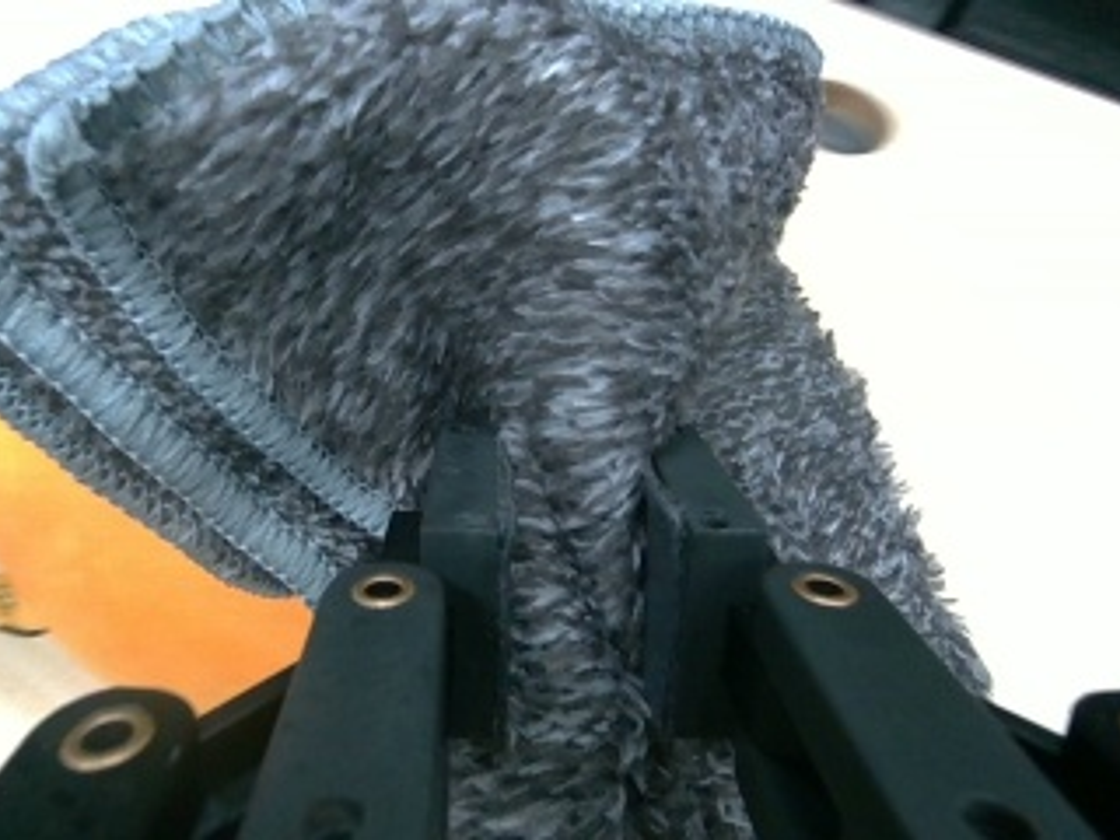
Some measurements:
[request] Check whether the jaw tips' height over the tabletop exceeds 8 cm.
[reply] yep
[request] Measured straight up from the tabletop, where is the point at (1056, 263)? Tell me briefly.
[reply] Measured up from the tabletop, the point at (1056, 263) is at 0.0 cm.
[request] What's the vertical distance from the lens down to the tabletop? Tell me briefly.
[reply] The camera is 22.1 cm above the tabletop.
